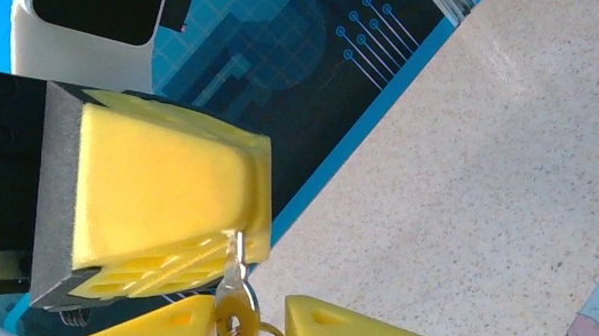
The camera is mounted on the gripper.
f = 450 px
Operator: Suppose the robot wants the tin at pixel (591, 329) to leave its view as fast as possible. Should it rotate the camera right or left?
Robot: Left
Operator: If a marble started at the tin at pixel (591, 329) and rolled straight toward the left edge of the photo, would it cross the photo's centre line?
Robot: Yes
